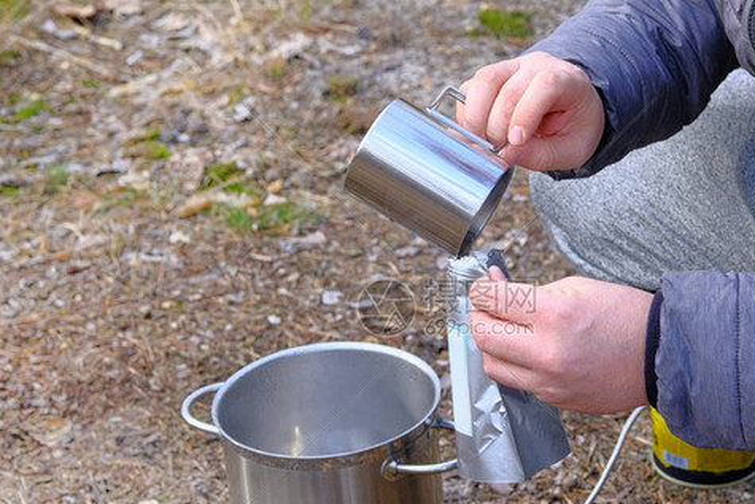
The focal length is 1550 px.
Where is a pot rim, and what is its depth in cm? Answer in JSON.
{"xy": [315, 350], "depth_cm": 121.8}
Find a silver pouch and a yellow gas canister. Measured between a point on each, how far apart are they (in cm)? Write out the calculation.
Silver pouch: at (490, 404), depth ≈ 109.7 cm
Yellow gas canister: at (698, 460), depth ≈ 132.2 cm
Difference across the image ≈ 19.4 cm
Depth difference = 132.2 − 109.7 = 22.5 cm
Distance = √(difference across the image² + depth difference²) = √(19.4² + 22.5²) = 29.7 cm
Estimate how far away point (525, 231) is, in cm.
174.6
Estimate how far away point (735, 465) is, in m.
1.331
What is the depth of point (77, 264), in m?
1.727
